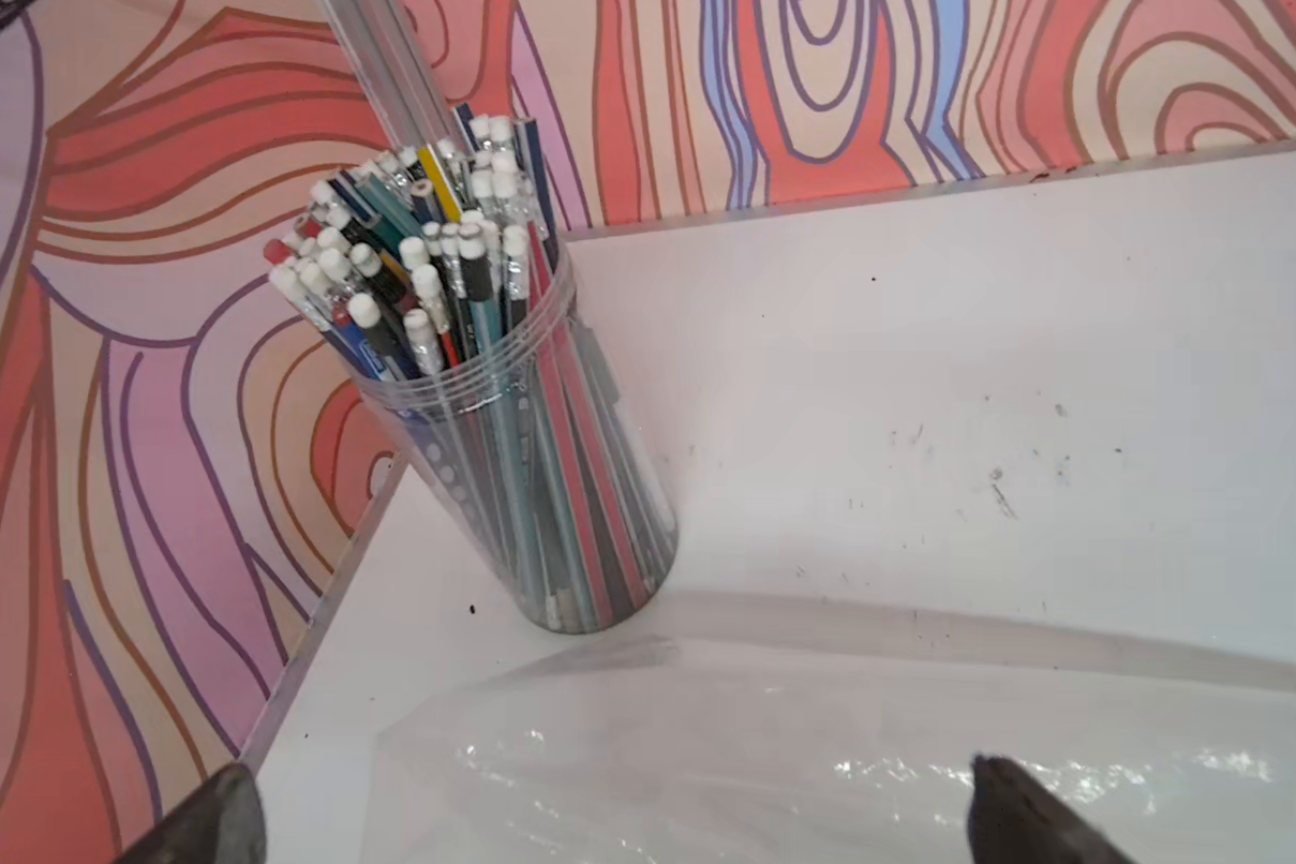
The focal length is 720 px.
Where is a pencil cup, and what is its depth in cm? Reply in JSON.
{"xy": [511, 430], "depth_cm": 23.5}
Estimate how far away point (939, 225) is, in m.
0.42
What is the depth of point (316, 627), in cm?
37.4
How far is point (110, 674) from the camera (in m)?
0.32
